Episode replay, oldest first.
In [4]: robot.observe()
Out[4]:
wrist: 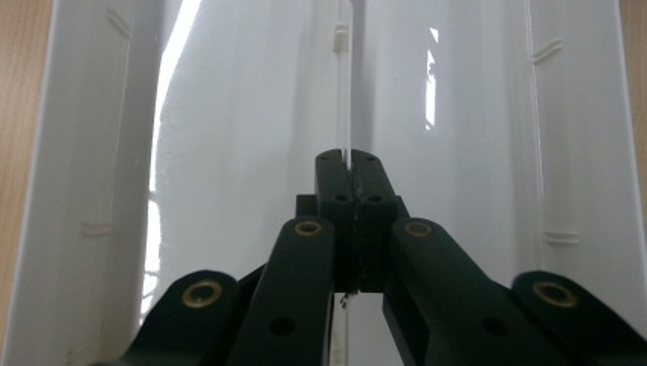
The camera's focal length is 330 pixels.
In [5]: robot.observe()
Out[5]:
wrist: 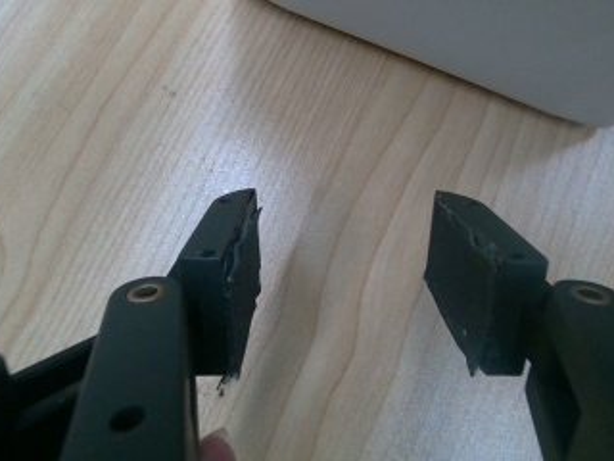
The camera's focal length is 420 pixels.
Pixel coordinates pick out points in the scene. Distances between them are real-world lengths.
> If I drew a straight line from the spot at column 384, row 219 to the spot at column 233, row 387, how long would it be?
0.076 m
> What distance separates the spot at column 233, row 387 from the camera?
0.136 m
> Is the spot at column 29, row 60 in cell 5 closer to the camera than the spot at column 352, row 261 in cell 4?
nope
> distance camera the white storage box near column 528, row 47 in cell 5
0.120 m
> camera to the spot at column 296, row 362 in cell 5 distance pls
0.137 m
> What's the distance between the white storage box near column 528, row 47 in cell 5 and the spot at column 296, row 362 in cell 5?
0.121 m
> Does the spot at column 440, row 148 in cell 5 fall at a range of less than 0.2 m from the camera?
yep
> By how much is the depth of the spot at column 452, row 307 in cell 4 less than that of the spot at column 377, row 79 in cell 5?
0.098 m
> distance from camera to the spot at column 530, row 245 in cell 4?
0.183 m
